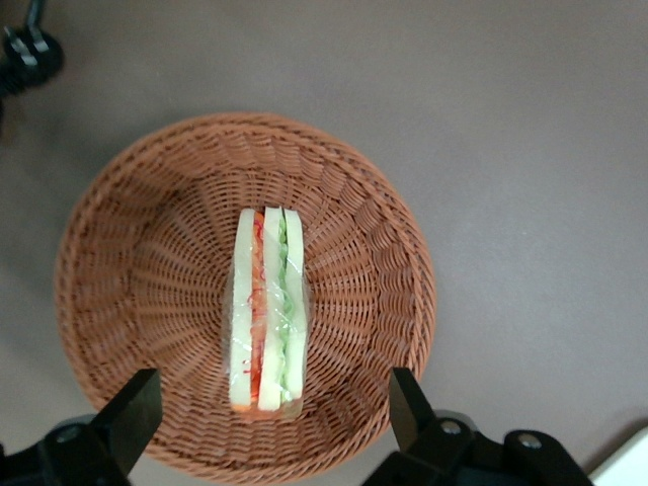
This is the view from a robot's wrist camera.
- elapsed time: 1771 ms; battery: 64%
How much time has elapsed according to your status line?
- The elapsed time is 1771 ms.
- Of pixel 512,457 and pixel 414,278, which is a longer way from the camera?
- Pixel 414,278
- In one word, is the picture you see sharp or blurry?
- Sharp
- Estimate, in the real 3D scene, the distance from the basket near 123,294 to the sandwich near 265,309. I need it in centimeters. Round it.
- About 16cm
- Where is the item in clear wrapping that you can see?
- It is inside the round wicker basket.
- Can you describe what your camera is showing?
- A wrapped sandwich lies in a round reddish-brown wicker basket on a plain grey surface, with two black gripper fingers at the bottom of the view.
- Which would the camera see as farther away: pixel 574,185 or the sandwich near 265,309?
- Pixel 574,185
